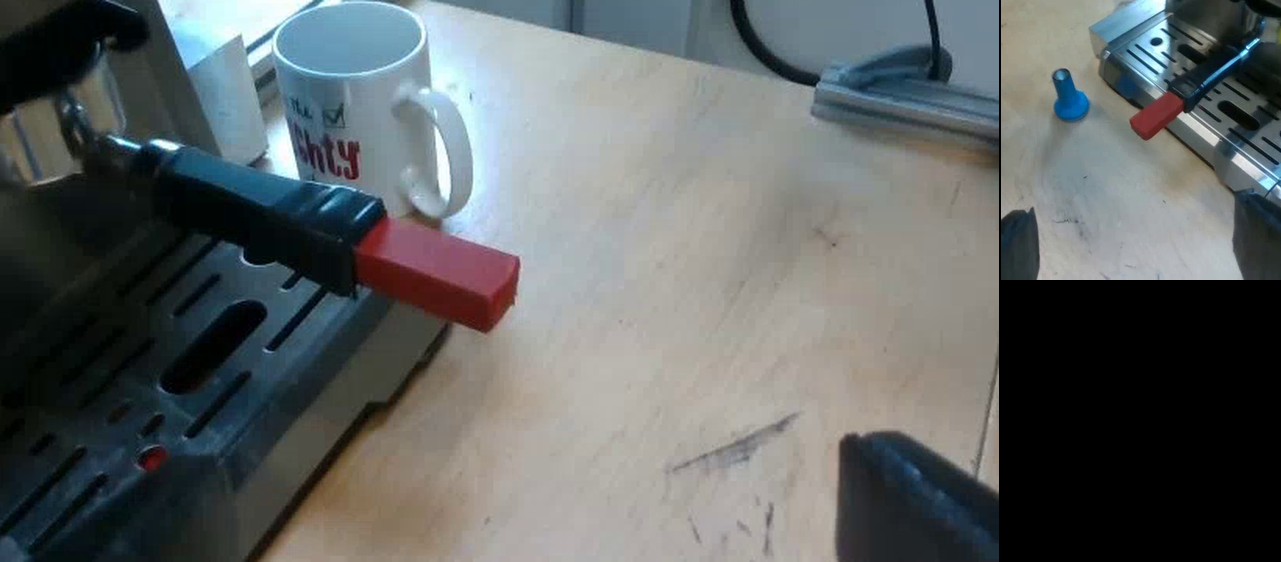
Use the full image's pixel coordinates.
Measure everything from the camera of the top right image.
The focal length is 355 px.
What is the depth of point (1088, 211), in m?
0.42
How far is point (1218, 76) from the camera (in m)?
0.32
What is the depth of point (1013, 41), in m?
0.62
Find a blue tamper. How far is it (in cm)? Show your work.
Pixel: (1069, 100)
Edges: (1069, 71), (1072, 121)
Span in the image = √((1072 - 1069)² + (121 - 71)²) = 50 px
Actual span ≈ 7.0 cm
Depth = focal length × actual span / span in the image = 355 × 7.0 / 50 = 49.7 cm
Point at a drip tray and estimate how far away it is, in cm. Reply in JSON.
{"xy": [1136, 41], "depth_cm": 50.6}
